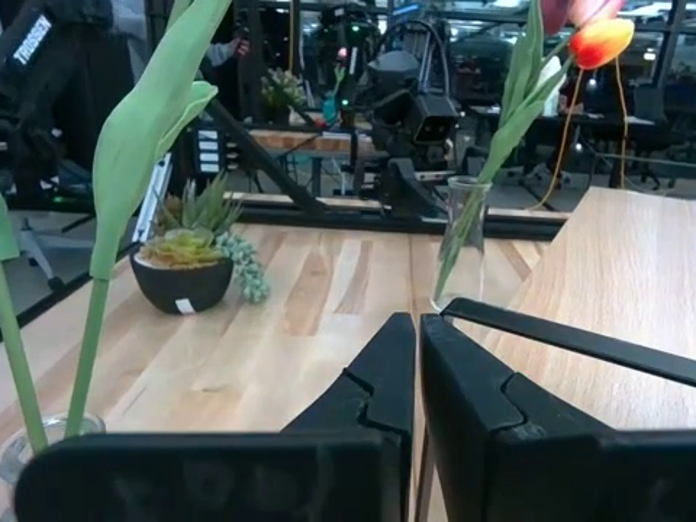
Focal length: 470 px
(1) How far away from the viewer does the spot at (60, 370) sit? In centimetres, please.
Solution: 40.4
(2) Distance of the spot at (170, 161) from the lens? In centimetres, please.
Solution: 74.2
(3) depth from camera for the spot at (560, 113)
In centimetres, please.
Solution: 373.6
(4) Can you see whether the spot at (279, 232) or the spot at (635, 144) is farther from the camera?
Solution: spot at (635, 144)
(5) distance from camera to the spot at (137, 176)? In centimetres, please.
Solution: 14.9
(6) Between the spot at (137, 176) and the spot at (560, 113), how far is it? In centimetres, please.
Solution: 418.4
(7) Quick one: depth of the spot at (193, 390)? In centimetres, please.
Solution: 38.3
